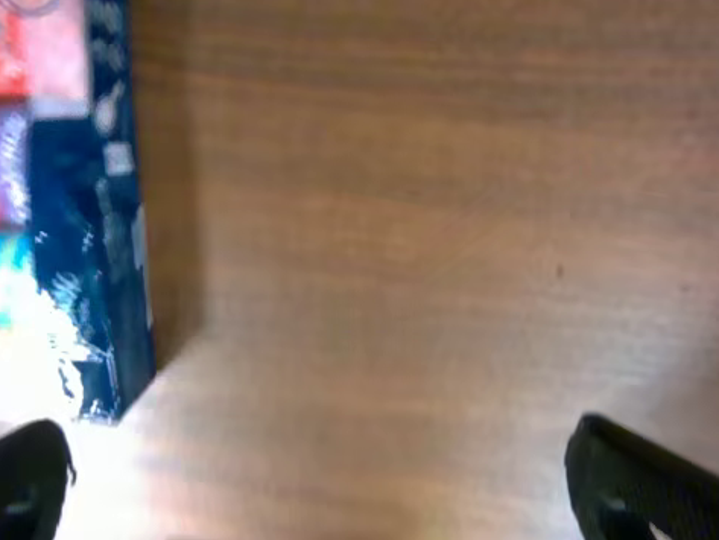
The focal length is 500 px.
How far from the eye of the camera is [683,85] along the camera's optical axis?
0.809ft

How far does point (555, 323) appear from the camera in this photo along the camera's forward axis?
0.280 meters

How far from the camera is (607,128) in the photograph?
253 millimetres

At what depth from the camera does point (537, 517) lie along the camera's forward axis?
0.314 metres

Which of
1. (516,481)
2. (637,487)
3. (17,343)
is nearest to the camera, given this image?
(637,487)

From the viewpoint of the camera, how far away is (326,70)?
248 millimetres

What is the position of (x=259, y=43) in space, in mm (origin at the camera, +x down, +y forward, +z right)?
(-114, 245, -51)

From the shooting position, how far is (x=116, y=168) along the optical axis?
0.778ft

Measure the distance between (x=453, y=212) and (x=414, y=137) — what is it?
44 mm

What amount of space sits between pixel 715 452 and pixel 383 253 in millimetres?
228

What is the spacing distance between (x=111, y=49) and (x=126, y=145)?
0.149 ft

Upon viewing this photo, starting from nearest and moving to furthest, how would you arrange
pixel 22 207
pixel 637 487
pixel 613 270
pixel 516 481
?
1. pixel 637 487
2. pixel 22 207
3. pixel 613 270
4. pixel 516 481

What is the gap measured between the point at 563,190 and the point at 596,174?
0.018m

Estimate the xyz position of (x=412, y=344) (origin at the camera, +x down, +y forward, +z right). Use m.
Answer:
(0.043, 0.285, 0.030)

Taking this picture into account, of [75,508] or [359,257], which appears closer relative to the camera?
[359,257]

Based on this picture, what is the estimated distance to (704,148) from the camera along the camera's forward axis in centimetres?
25.4

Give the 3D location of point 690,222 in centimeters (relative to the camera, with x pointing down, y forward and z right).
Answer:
(-2.4, 26.4, 17.1)

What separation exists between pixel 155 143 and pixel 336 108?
0.325 ft

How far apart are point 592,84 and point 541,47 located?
0.031 m

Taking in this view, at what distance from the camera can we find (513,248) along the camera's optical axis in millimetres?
270

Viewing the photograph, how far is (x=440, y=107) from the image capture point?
0.251m

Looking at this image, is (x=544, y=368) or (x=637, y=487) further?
(x=544, y=368)

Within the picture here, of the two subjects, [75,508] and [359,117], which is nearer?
[359,117]
